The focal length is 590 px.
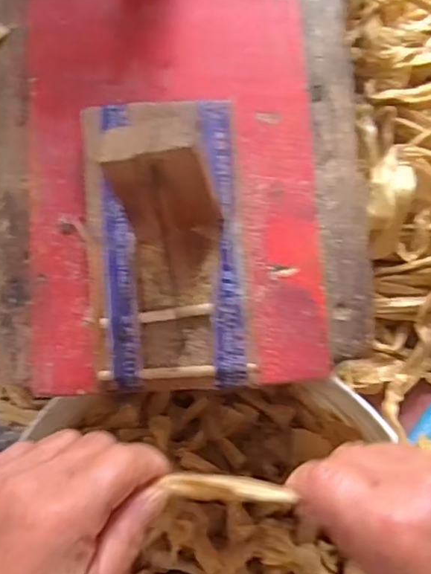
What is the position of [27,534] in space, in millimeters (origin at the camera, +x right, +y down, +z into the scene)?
(-76, 100, 229)

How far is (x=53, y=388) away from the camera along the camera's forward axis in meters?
0.330

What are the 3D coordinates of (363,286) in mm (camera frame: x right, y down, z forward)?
(86, 0, 348)

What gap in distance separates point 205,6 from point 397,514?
30.9 centimetres

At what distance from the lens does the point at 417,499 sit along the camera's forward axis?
0.800 ft

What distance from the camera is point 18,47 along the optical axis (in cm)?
38.3

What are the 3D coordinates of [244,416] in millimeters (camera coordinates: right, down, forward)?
(23, 106, 471)

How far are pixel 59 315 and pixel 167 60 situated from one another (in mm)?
169

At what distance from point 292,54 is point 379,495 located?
26.0 cm

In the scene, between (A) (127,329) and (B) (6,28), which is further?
(B) (6,28)

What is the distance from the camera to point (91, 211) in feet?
1.091

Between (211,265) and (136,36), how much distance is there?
15.9cm

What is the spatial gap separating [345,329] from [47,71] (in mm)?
238

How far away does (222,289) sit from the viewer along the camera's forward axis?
0.312 metres

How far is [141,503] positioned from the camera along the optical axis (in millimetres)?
268

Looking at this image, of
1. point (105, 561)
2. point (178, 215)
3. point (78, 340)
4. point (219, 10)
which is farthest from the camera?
point (219, 10)

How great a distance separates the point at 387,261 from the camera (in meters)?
0.718

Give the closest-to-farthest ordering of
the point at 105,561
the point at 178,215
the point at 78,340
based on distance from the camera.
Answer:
the point at 105,561, the point at 178,215, the point at 78,340

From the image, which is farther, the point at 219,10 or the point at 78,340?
the point at 219,10

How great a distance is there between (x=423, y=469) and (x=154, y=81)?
265mm

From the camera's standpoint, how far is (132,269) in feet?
1.043

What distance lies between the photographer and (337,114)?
0.370 m

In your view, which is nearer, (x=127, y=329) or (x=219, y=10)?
(x=127, y=329)
